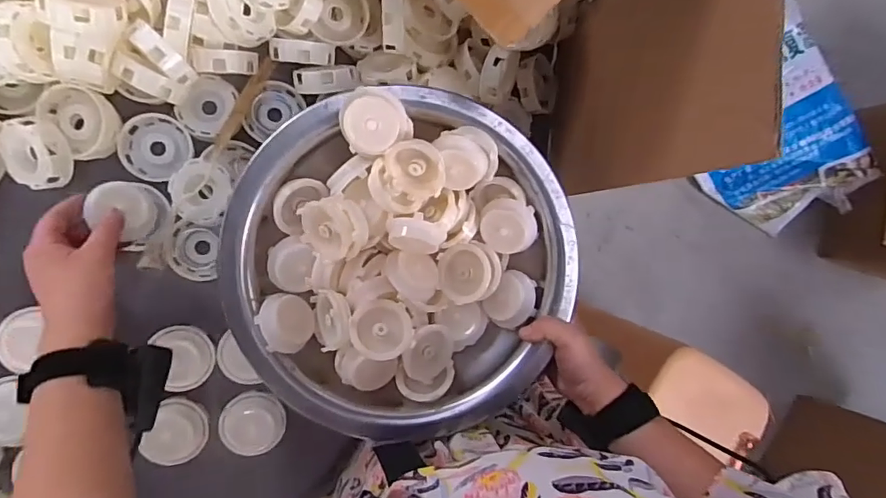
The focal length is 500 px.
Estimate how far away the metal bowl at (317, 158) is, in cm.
43.1
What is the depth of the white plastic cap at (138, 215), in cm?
44.6
